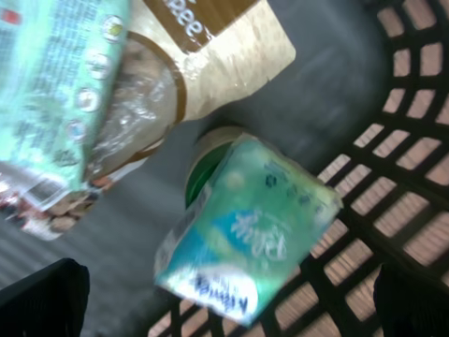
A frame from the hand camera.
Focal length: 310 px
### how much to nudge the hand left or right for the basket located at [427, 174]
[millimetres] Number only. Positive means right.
+104

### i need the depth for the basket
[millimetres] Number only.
156

